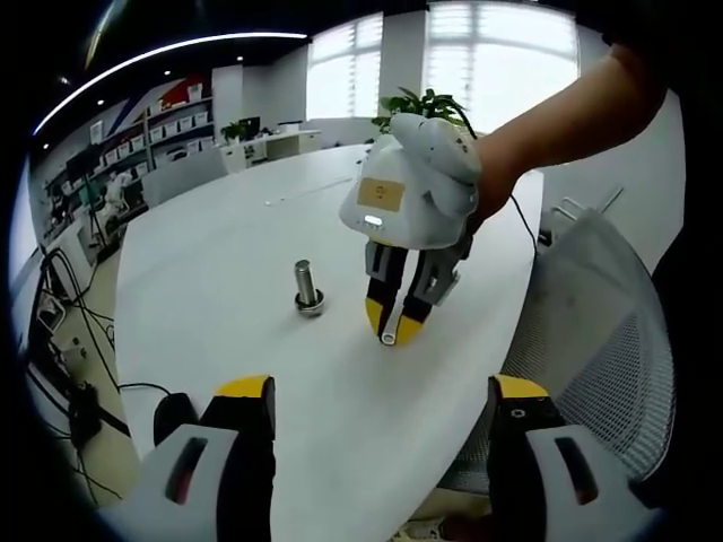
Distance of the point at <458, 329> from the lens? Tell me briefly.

Maybe 0.265 m.

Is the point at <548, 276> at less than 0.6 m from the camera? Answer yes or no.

yes

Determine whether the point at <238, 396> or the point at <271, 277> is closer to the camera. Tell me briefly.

the point at <238, 396>

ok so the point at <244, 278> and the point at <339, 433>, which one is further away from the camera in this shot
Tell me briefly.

Probably the point at <244, 278>.

